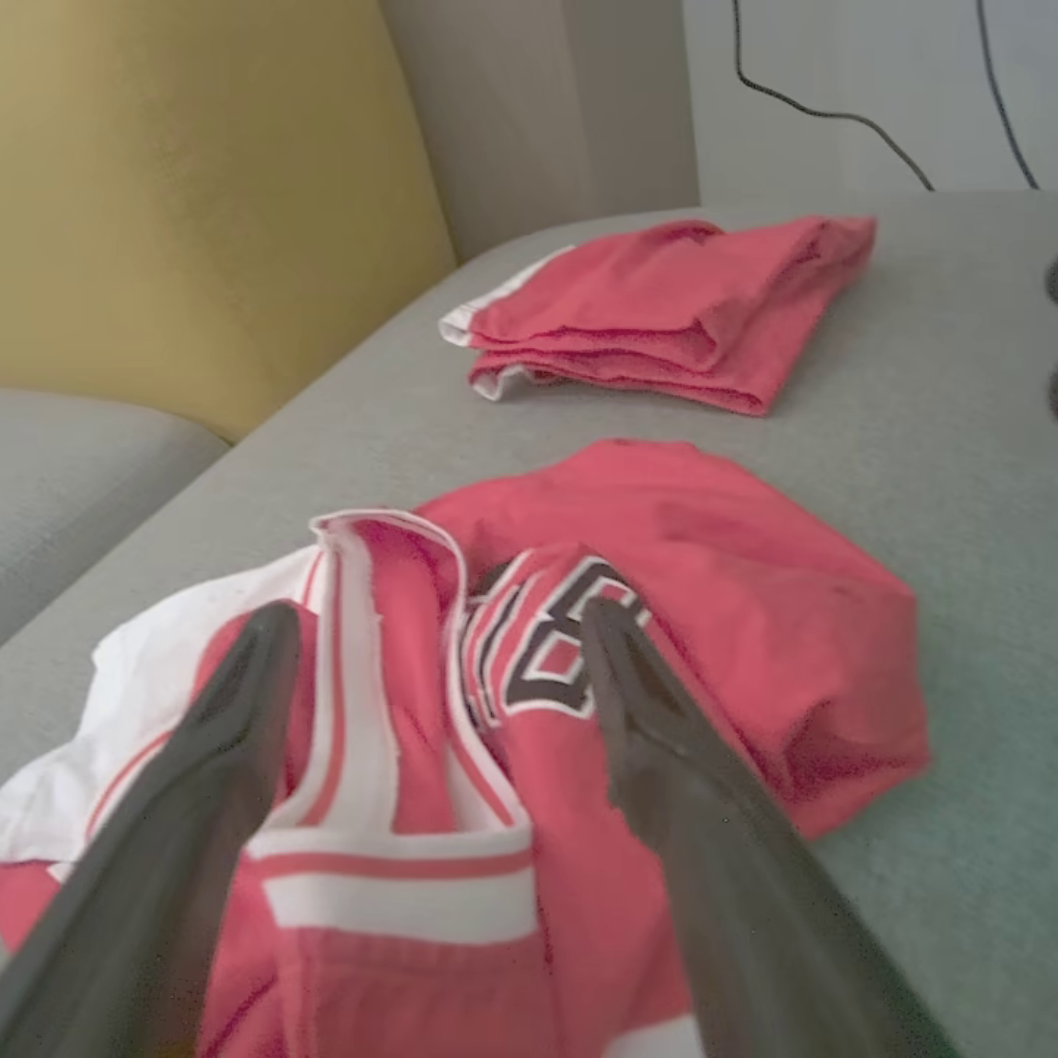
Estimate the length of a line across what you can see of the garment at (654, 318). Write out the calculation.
Real size ≈ 18.3 cm
Edges: (439, 324), (821, 315)
Size in the image = √((821 − 439)² + (324 − 315)²) = 382 px
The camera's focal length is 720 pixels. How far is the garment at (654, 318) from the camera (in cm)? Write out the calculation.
Depth = focal length × real size ÷ size in the image = 720 × 18.3 ÷ 382 = 34.5 cm
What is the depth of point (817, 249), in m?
0.33
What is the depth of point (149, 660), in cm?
26.5
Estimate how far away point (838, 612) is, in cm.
18.7
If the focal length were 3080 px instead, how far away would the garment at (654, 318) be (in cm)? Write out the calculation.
Depth = focal length × real size ÷ size in the image = 3080 × 18.3 ÷ 382 = 147.5 cm
